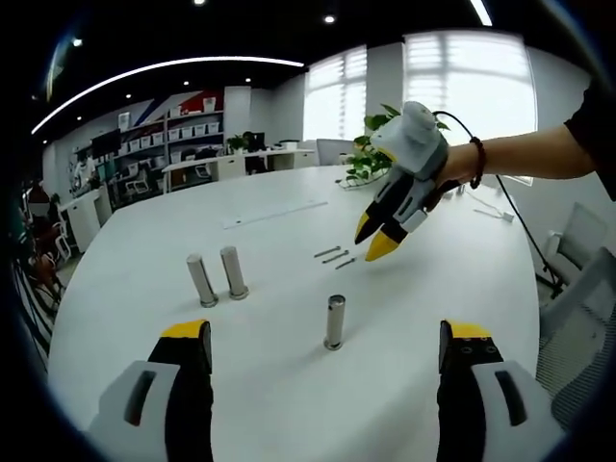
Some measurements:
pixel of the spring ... Not in this picture
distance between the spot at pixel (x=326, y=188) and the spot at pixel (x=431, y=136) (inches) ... 22.6
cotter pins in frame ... Yes
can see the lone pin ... Yes
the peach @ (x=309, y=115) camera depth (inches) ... Peach not visible
